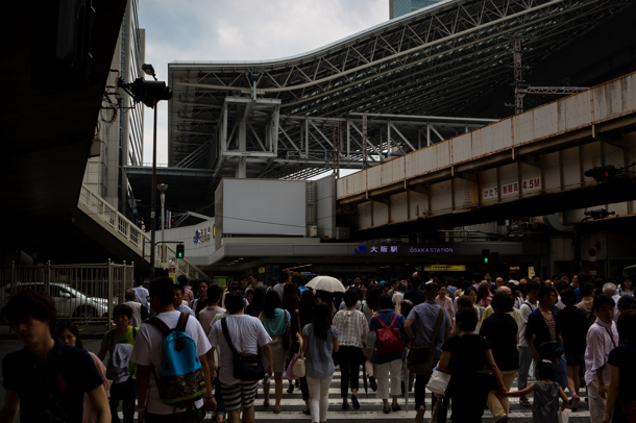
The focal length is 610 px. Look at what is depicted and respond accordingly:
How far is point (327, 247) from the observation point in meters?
37.4

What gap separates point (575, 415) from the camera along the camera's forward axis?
911cm

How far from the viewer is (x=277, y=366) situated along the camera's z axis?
9.02 meters

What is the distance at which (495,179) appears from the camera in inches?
992

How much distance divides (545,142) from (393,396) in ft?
47.5

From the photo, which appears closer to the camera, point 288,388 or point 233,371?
point 233,371

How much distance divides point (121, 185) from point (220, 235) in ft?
62.3

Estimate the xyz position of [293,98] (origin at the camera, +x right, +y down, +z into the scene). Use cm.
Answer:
(-222, -1032, 5640)

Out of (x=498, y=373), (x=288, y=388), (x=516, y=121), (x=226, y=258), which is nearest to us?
(x=498, y=373)

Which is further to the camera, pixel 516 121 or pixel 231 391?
pixel 516 121

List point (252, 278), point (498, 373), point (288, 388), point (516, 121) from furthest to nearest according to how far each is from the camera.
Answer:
point (516, 121)
point (252, 278)
point (288, 388)
point (498, 373)

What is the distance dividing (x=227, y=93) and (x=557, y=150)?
38211 mm

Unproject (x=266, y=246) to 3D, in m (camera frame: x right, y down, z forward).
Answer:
(-3.18, 2.16, 37.95)

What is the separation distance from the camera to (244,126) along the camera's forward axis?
5512cm

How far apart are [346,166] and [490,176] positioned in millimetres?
35895

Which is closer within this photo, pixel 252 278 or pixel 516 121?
pixel 252 278

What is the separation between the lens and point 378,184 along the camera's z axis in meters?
32.7

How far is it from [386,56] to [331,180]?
19.0 metres

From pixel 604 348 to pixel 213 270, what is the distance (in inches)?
1759

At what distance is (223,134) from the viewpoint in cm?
5417

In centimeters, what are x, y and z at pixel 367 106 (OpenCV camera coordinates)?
(501, -1056, 6227)

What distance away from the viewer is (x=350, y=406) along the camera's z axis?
966 cm

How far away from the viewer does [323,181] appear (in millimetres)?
39524
